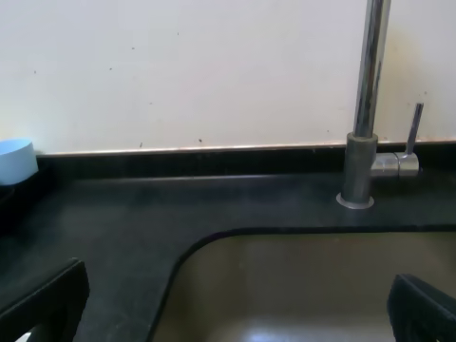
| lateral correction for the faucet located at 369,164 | right |
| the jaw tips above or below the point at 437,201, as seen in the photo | below |
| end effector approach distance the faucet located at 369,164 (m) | 0.279 |
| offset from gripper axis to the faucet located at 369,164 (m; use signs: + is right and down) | 0.159, 0.101 |
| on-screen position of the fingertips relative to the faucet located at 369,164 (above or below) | below |
